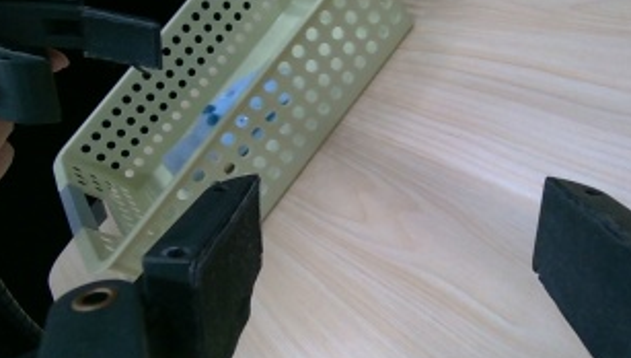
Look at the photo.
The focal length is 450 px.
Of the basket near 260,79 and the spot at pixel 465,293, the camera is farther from the basket near 260,79.
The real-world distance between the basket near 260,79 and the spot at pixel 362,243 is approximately 12.3 cm.
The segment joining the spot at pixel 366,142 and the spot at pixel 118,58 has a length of 16.5 cm.
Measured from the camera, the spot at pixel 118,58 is 23.7 cm away.
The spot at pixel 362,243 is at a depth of 27.9 cm.
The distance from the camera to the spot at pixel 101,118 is 43.8 cm.
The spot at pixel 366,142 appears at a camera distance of 32.0 cm.
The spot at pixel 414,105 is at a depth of 31.0 cm.
